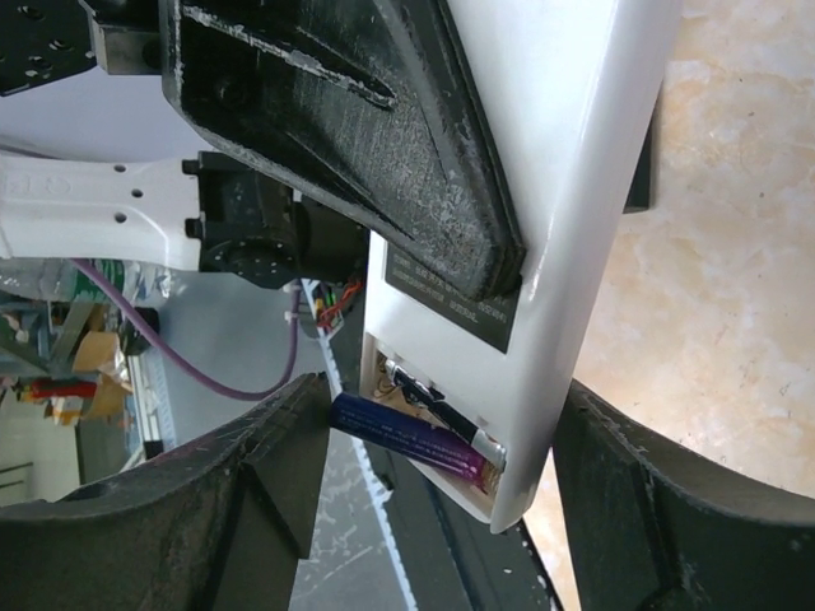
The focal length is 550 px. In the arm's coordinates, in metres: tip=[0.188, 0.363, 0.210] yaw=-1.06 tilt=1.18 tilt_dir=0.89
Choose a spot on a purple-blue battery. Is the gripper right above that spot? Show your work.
Purple-blue battery: at (361, 416)
Going straight down, the gripper lands at: (435, 385)
Error right in the picture ≈ -0.007 m
Error up in the picture ≈ -0.008 m
Picture right, in the arm's axes = (cos(yaw), sin(yaw)) = (cos(-1.06), sin(-1.06)) = (0.489, -0.872)
Picture up, in the arm's axes = (-sin(yaw), cos(yaw)) = (0.872, 0.489)
Move = error right × picture right + error up × picture up = -0.007 × (0.489, -0.872) + (-0.008) × (0.872, 0.489) = (-0.010, 0.002) m
New position = tip + move = (0.188, 0.363) + (-0.010, 0.002) = (0.178, 0.365) m
Length of the move = √((-0.010)² + 0.002²) = 0.010 m
Lined up (within 0.02 m)? 0.010 < 0.02, so yes
